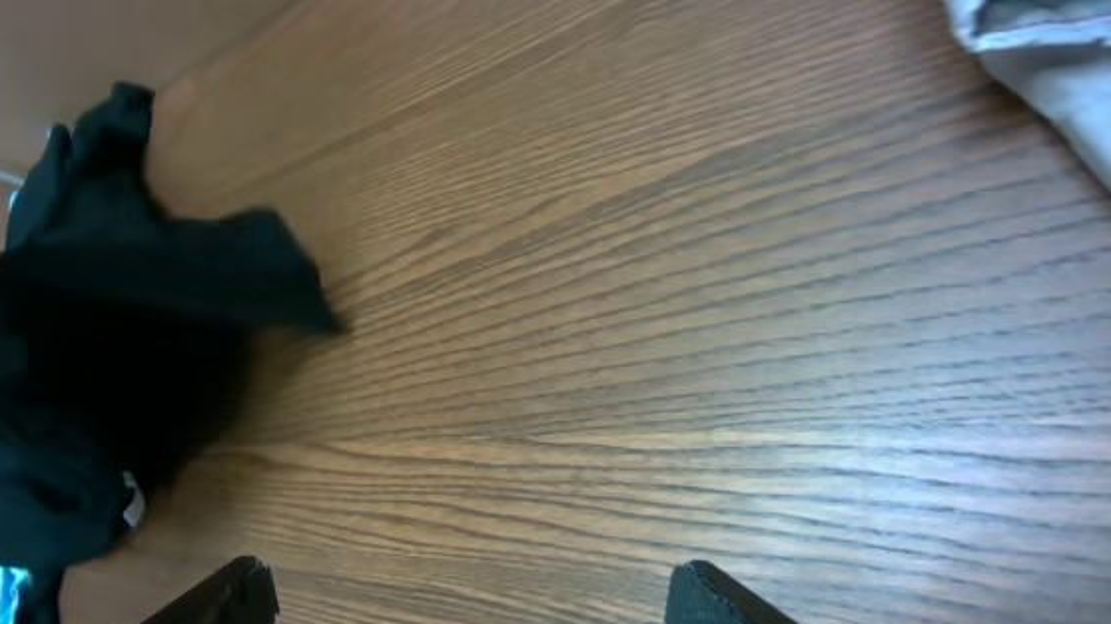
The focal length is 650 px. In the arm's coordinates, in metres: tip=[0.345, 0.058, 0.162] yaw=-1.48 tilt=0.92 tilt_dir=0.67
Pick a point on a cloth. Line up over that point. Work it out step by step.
Cloth: pixel (1040, 40)
Where the gripper would land: (753, 571)
Error right in the image ≈ 0.102 m
Error up in the image ≈ 0.142 m
Image right, in the arm's axes = (cos(yaw), sin(yaw)) = (cos(-1.48), sin(-1.48)) = (0.091, -0.996)
Image up, in the arm's axes = (-sin(yaw), cos(yaw)) = (0.996, 0.091)
Move = error right × image right + error up × image up = 0.102 × (0.091, -0.996) + 0.142 × (0.996, 0.091) = (0.151, -0.089) m
Goal = tip + move = (0.345, 0.058) + (0.151, -0.089) = (0.496, -0.031) m
Distance to move = √(0.151² + (-0.089)²) = 0.175 m
Lined up to begin with (within 0.02 m)? 0.175 ≥ 0.02, so no
